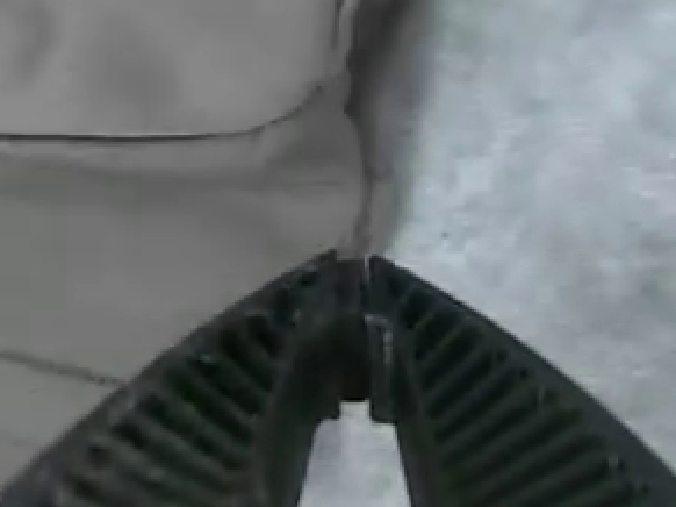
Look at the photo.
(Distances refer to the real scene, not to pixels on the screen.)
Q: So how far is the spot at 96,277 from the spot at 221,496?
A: Best guess: 102 millimeters.
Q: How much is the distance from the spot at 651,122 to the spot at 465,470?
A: Around 89 millimeters.
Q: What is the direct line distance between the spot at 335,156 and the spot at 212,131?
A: approx 21 millimeters
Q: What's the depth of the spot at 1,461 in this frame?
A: Approximately 223 millimeters.
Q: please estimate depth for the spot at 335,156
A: Its depth is about 176 millimeters.
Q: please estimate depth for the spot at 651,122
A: Roughly 168 millimeters from the viewpoint.
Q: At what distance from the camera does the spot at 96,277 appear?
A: Depth: 191 millimeters.
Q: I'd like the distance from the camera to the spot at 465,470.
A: I'd say 100 millimeters.
